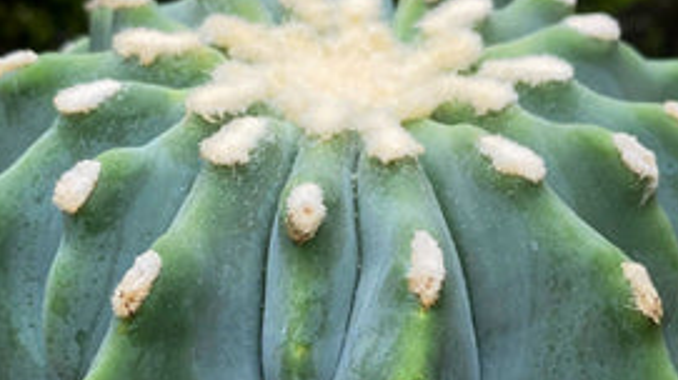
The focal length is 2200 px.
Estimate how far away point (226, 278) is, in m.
0.295
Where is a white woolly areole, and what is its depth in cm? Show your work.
Position in the image: (349, 68)
Endpoints: (193, 88), (514, 88)
Apparent size = 514 - 193 = 321 px
True size ~ 4.7 cm
Depth = focal length * true size / apparent size = 2200 * 4.7 / 321 = 32.2 cm
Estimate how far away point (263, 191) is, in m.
0.300
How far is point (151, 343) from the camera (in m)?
0.289
